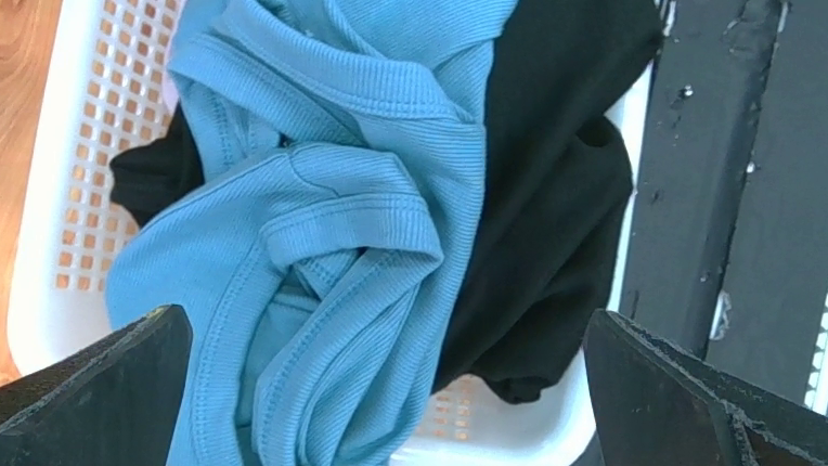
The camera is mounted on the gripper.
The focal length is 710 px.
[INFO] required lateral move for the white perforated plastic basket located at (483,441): right
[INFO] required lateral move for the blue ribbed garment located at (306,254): left
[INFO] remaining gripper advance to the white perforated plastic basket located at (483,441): 46 mm
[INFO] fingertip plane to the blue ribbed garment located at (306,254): 87 mm
